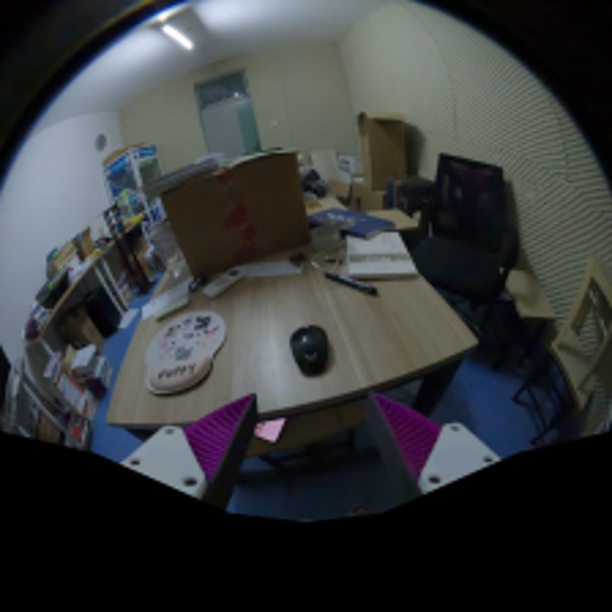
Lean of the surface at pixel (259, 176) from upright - 1 degree
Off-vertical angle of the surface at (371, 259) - 89 degrees
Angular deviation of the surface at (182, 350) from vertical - 89 degrees
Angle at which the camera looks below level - 39 degrees
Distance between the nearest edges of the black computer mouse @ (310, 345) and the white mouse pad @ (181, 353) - 16 centimeters
